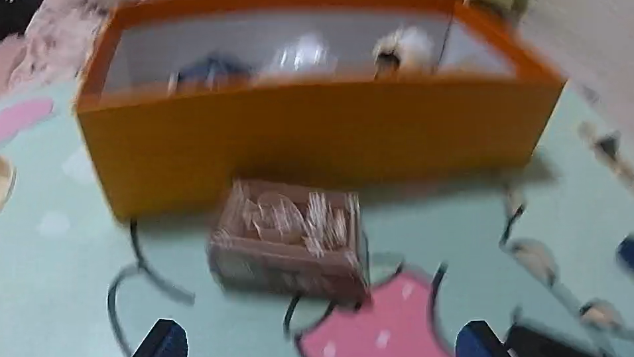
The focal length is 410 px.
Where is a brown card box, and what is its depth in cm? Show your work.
Location: (289, 239)
Edges: (214, 229), (361, 249)
Apparent size = √((361 − 214)² + (249 − 229)²) = 148 px
Actual size ≈ 5.7 cm
Distance = focal length × actual size / apparent size = 410 × 5.7 / 148 = 15.8 cm
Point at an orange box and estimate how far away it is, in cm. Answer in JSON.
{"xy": [164, 152], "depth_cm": 15.4}
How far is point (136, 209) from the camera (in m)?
0.181
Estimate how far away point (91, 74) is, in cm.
15.8
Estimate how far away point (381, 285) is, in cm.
17.6
